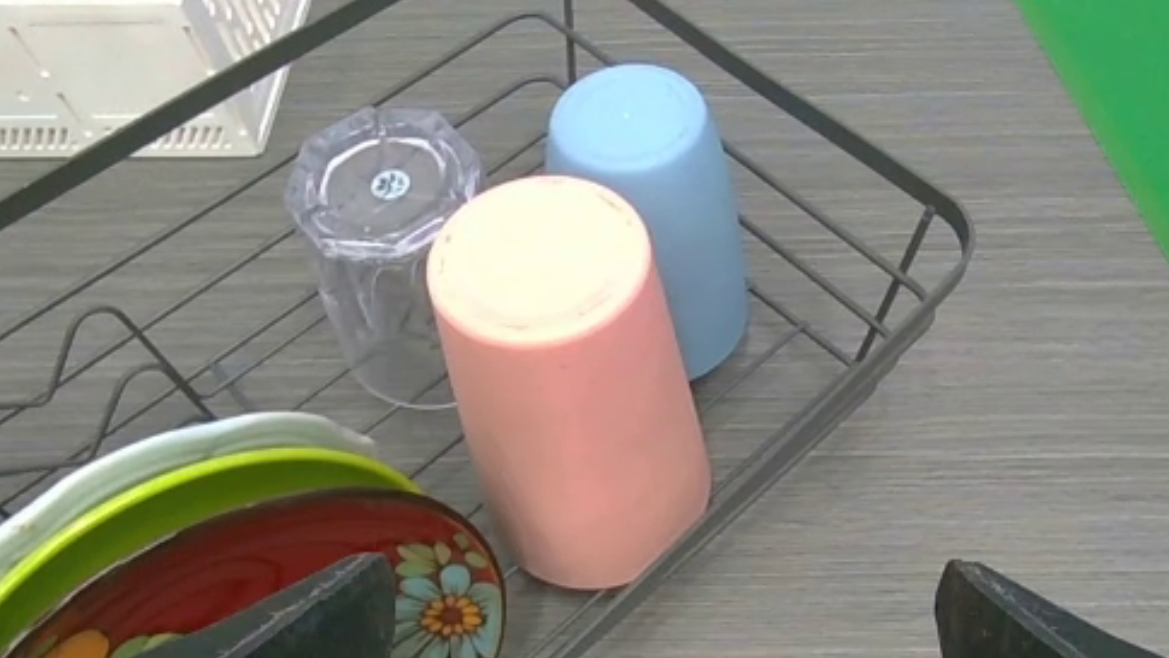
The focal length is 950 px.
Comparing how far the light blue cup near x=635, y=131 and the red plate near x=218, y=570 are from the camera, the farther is the light blue cup.
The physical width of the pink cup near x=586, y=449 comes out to 6.4 cm.
